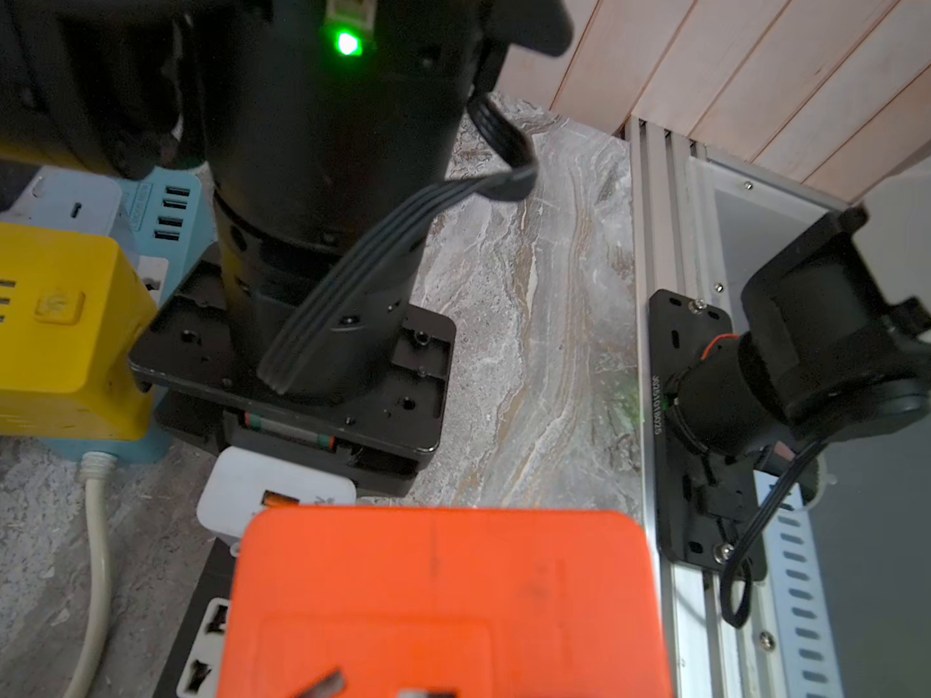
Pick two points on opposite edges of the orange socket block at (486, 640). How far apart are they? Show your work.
True size ≈ 5.9 cm
Edge pixels: (225, 640), (663, 640)
Apparent size = 663 - 225 = 438 px
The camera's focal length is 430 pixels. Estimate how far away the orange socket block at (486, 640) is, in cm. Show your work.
Distance = focal length × true size / apparent size = 430 × 5.9 / 438 = 5.8 cm
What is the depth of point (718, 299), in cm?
36.7
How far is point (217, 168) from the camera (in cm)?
9.4
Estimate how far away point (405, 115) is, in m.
0.081
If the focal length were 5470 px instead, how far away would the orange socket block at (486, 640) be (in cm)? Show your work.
Distance = focal length × true size / apparent size = 5470 × 5.9 / 438 = 73.7 cm
